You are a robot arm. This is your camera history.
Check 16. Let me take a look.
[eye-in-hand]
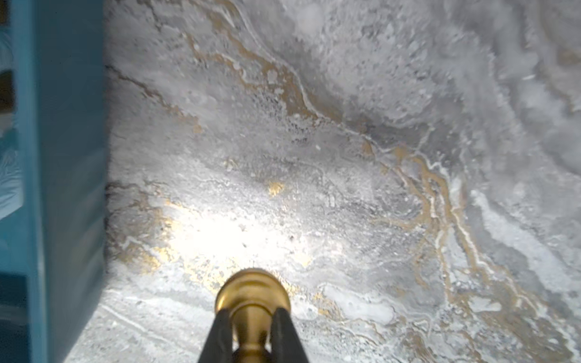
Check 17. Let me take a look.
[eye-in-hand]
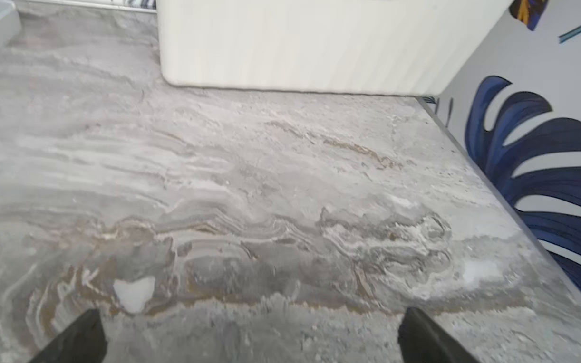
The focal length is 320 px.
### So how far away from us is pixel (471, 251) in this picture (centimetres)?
Roughly 26 cm from the viewpoint.

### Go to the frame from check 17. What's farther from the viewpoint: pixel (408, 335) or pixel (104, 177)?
My answer is pixel (104, 177).

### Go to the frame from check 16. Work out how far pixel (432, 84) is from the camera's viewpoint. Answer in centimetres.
I'd say 15 cm.

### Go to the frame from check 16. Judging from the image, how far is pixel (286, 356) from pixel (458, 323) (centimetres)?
Somewhere around 14 cm.

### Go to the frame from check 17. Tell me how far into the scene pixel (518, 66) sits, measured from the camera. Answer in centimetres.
35 cm, roughly.

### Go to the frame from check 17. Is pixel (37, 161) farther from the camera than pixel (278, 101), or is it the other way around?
Pixel (278, 101) is deeper.

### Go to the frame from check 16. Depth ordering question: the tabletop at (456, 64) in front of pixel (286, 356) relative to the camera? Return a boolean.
False

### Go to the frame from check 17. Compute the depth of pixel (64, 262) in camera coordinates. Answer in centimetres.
Close to 16 cm.

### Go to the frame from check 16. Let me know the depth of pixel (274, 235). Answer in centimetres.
Estimated at 17 cm.

